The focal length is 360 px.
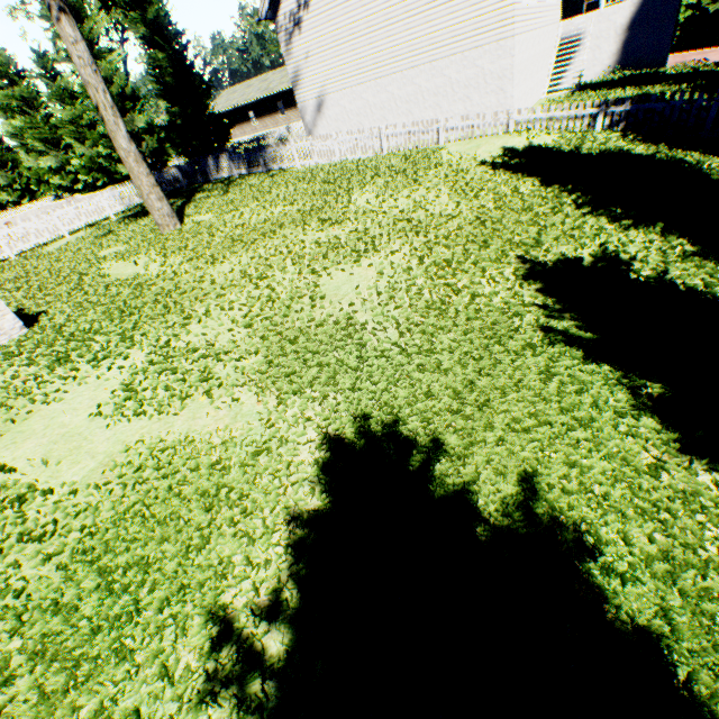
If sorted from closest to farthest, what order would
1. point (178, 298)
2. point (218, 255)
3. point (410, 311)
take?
point (410, 311) → point (178, 298) → point (218, 255)

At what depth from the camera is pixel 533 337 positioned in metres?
4.91

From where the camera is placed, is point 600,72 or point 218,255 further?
point 600,72

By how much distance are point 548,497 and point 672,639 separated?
1.13 m

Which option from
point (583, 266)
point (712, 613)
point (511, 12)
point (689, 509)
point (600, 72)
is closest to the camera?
point (712, 613)

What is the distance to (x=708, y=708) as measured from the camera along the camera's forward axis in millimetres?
2156

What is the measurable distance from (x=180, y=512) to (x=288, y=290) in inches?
175

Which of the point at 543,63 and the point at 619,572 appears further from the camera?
the point at 543,63

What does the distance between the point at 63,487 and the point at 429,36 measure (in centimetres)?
1796

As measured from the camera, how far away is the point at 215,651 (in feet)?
8.86

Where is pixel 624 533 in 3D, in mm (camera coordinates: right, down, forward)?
(2178, 1429, 2959)

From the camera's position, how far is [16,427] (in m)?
5.23

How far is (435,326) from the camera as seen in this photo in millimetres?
5289

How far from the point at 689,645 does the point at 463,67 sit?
17.6 metres

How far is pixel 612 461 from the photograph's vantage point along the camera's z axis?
3.40 meters

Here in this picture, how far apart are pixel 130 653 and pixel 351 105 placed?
786 inches

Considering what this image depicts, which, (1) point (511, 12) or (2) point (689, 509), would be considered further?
(1) point (511, 12)

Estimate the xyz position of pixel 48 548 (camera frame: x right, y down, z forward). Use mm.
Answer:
(-3097, 1887, 3584)

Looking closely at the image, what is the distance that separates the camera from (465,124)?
43.5 feet

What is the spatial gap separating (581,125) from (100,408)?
49.7 feet

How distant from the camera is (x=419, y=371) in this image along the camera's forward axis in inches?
182

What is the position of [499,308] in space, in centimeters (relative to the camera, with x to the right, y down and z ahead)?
(210, -77, 540)

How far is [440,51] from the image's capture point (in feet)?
45.6
